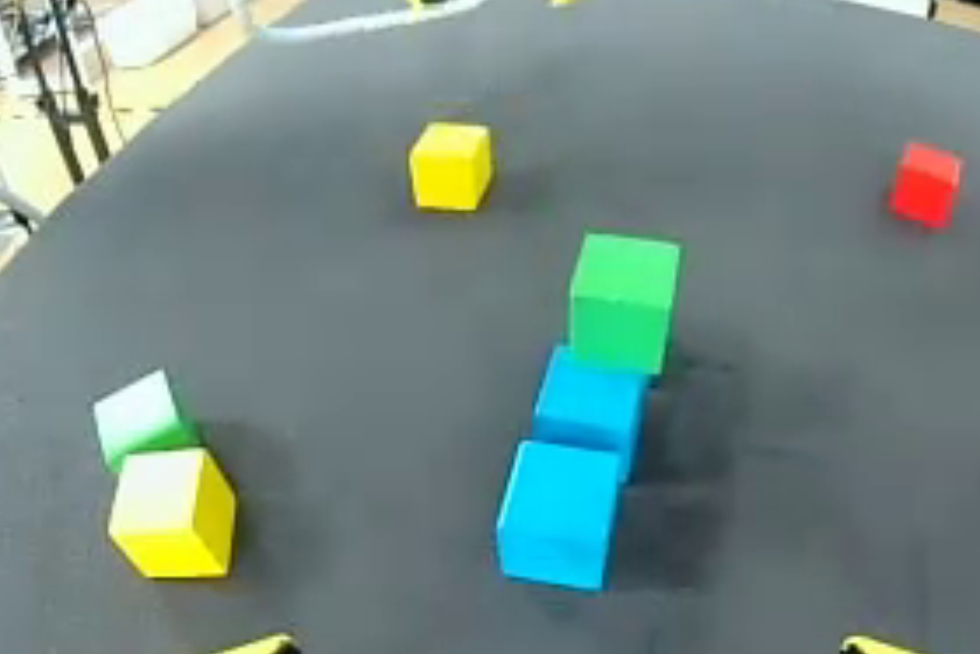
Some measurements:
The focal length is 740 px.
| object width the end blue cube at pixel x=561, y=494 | 30 mm. |
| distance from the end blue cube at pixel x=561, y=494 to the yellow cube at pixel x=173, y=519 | 115 mm. |
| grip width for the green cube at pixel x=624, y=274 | 29 mm. |
